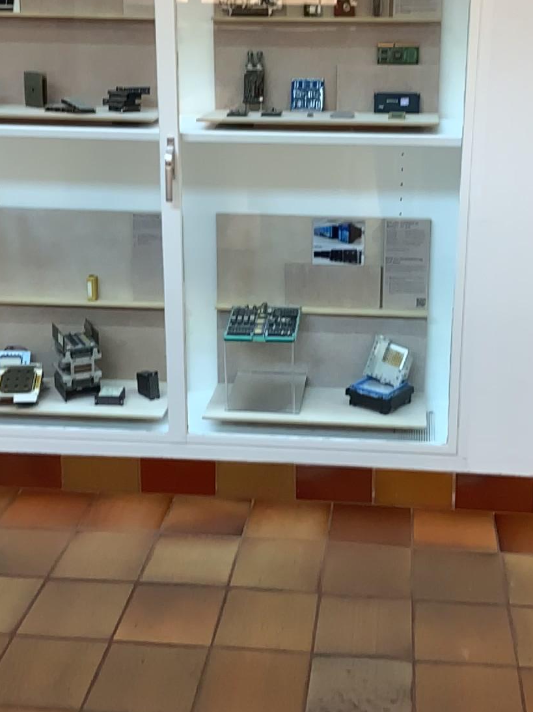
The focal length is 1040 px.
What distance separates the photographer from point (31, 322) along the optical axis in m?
3.60

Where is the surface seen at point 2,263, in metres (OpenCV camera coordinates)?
(-0.89, -0.31, 3.54)

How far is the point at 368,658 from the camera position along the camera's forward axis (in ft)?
8.49

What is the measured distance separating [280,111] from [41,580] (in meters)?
1.50

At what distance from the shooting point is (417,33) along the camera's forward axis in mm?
3073

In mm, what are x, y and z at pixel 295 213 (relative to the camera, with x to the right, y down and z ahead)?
(94, -461, 3367)

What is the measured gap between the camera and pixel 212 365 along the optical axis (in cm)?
350

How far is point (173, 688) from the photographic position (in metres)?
2.50

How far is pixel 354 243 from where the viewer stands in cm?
337

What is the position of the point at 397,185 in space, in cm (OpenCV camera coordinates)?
(43, -55, 332)

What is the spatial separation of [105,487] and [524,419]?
132cm

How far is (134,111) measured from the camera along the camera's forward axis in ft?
10.3

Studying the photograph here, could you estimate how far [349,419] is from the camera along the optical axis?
133 inches

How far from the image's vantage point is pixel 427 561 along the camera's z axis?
117 inches
